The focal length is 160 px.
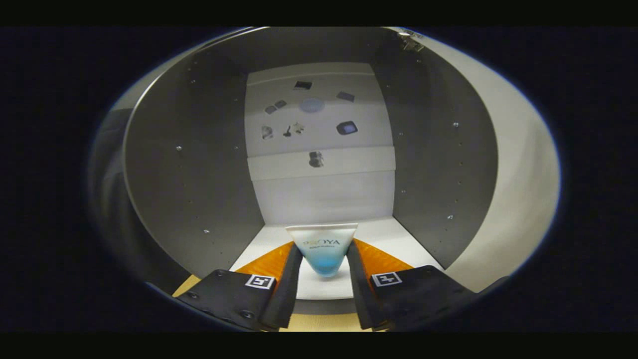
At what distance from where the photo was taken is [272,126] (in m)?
0.359

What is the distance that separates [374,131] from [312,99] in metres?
0.174

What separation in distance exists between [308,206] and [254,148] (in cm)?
21.4

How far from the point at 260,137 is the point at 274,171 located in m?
0.106

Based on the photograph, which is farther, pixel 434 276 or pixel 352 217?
pixel 352 217

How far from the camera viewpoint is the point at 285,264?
0.102m

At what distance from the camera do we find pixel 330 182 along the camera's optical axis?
38.7cm

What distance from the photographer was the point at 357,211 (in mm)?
405

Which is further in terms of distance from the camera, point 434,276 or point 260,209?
point 260,209

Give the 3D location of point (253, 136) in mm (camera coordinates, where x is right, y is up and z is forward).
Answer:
(-170, 141, 363)

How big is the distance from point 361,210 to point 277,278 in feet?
1.136

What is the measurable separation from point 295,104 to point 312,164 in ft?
0.572

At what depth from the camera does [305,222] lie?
1.355ft

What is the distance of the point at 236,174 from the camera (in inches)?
12.35

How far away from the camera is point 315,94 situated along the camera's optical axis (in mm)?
337

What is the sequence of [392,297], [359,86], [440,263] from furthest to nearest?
[359,86] → [440,263] → [392,297]

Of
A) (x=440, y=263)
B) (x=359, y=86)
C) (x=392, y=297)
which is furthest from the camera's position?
(x=359, y=86)

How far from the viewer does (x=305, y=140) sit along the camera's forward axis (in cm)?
36.7

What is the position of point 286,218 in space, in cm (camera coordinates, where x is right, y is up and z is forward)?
(-9.4, -9.6, 41.2)

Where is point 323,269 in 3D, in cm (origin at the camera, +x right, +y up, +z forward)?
(0.1, -9.1, 13.7)

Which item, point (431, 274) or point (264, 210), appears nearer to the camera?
point (431, 274)

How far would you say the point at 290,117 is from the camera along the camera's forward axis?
0.353 meters

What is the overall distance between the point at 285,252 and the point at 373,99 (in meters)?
0.400
